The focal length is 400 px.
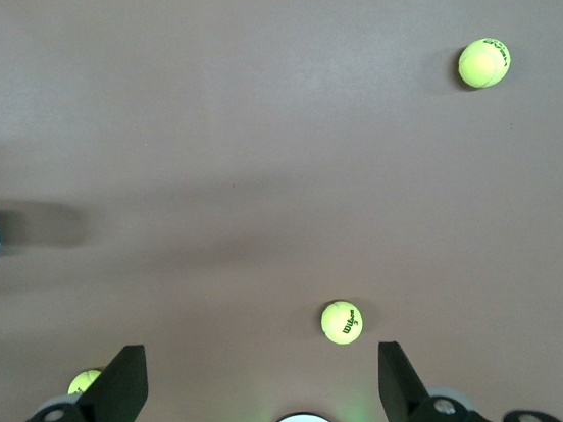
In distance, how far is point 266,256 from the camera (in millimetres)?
666

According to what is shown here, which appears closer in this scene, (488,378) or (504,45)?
(504,45)

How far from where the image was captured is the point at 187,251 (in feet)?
2.196

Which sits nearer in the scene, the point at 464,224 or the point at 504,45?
the point at 504,45

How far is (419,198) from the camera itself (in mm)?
633

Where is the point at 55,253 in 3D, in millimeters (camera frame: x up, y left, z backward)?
(-72, 386, -678)

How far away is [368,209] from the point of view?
0.641 metres

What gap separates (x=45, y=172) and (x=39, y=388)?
41.4 centimetres

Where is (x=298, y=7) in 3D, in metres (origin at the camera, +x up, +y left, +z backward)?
(0.298, -0.025, -0.571)

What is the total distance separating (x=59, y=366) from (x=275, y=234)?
1.560 ft

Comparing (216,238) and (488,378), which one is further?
(488,378)

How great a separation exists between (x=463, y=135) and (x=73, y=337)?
753 millimetres

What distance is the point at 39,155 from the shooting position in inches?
25.15

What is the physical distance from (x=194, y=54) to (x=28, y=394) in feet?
2.278

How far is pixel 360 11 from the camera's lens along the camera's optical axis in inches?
22.40

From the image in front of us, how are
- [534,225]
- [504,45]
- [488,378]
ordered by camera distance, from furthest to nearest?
[488,378] → [534,225] → [504,45]

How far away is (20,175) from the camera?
2.125 ft

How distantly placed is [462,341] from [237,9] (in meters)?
0.665

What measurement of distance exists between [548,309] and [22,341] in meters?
0.935

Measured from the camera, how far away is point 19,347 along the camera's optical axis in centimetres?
72.5

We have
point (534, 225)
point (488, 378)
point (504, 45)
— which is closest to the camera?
point (504, 45)

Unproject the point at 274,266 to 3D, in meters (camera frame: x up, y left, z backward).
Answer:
(-0.094, 0.011, -0.670)

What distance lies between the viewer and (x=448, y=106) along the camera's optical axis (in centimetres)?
59.6
